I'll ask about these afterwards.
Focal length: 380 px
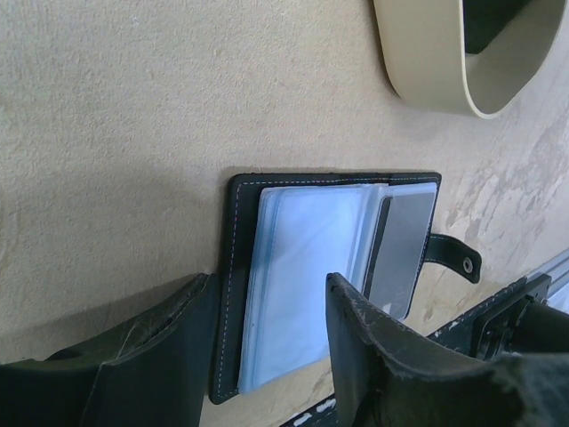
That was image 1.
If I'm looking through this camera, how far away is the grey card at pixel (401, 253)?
Approximately 0.222 m.

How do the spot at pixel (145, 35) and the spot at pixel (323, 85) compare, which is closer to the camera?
The spot at pixel (145, 35) is closer to the camera.

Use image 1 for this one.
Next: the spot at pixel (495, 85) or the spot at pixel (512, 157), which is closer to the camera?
The spot at pixel (495, 85), I think.

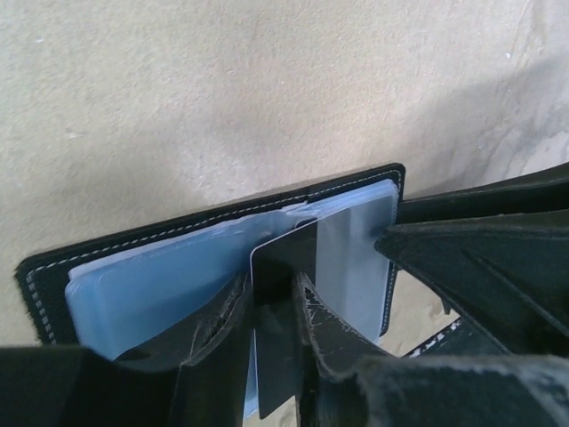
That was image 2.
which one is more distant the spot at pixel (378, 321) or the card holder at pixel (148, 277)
I'd go with the spot at pixel (378, 321).

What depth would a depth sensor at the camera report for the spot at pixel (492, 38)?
About 0.188 m from the camera.

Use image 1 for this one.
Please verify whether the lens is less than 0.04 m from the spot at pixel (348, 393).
No.

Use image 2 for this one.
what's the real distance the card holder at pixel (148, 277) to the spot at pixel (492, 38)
About 0.194 m apart.

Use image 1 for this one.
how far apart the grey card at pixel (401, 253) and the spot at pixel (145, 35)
I get 0.172 m.

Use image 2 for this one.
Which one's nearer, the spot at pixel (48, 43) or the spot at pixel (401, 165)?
The spot at pixel (48, 43).

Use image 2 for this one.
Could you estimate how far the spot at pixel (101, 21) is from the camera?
It's about 0.101 m away.

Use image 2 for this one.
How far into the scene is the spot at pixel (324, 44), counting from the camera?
Close to 0.139 m.

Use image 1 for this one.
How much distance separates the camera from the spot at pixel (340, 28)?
That's 0.159 m.

